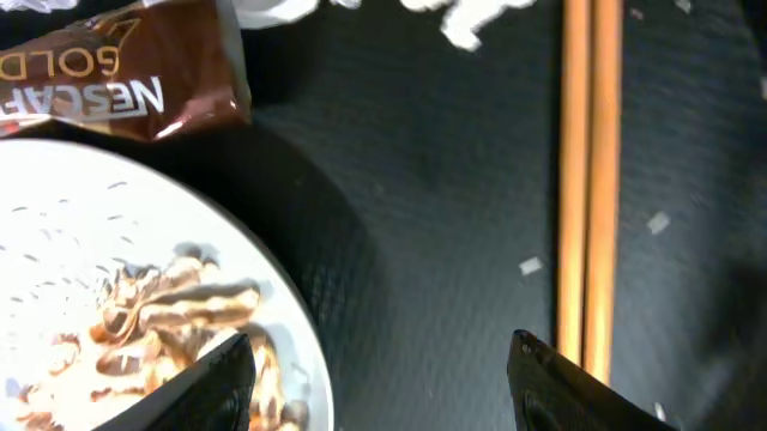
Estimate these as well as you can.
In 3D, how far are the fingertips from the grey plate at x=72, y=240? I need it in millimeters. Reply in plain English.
The distance separating the grey plate at x=72, y=240 from the fingertips is 139 mm.

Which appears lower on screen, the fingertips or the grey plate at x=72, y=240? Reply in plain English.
In the picture, the fingertips appear lower than the grey plate at x=72, y=240.

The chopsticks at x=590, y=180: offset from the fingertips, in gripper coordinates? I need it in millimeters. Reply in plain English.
In the tool frame, the offset from the fingertips to the chopsticks at x=590, y=180 is 68 mm to the right, 27 mm up and 48 mm forward.

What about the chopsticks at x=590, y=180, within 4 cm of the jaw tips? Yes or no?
No.

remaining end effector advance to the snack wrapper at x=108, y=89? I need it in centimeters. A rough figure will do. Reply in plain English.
The remaining forward travel before the fingers are even with the snack wrapper at x=108, y=89 is 5 cm.

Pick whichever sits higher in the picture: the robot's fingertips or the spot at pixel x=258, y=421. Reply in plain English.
In the picture, the robot's fingertips appear higher than the spot at pixel x=258, y=421.

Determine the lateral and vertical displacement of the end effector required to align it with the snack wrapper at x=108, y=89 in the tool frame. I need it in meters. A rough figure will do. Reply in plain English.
Aligning the claw with the snack wrapper at x=108, y=89 in the gripper's own frame takes 0.08 m to the left and 0.06 m up.

